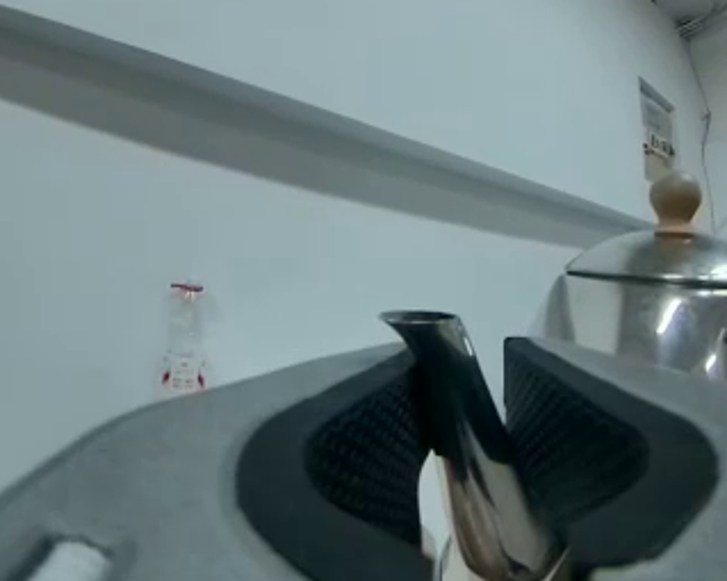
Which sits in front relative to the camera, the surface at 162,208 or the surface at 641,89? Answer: surface at 162,208
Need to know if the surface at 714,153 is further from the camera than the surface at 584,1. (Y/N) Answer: Y
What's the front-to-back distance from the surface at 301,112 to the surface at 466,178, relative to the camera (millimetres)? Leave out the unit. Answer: 260
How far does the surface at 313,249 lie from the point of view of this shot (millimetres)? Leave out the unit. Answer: 884
